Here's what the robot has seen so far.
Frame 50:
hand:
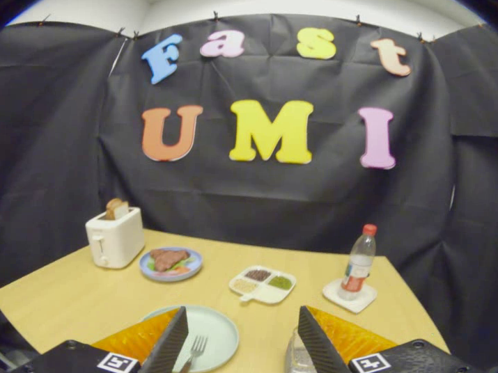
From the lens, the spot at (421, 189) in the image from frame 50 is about 30.6in away.
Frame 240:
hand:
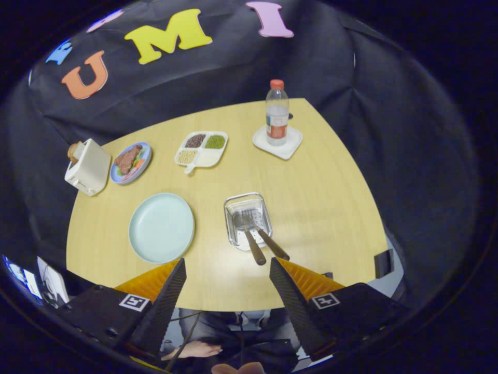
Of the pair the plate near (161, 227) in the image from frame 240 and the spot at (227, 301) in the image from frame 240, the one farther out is the plate near (161, 227) in the image from frame 240.
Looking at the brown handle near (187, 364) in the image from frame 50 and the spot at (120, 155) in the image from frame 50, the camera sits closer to the brown handle near (187, 364) in the image from frame 50.
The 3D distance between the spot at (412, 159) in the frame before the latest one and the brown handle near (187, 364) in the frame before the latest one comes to 43.3in.
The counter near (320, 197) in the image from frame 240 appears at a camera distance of 14.9in.
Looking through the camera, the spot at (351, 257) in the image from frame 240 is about 11.2in away.
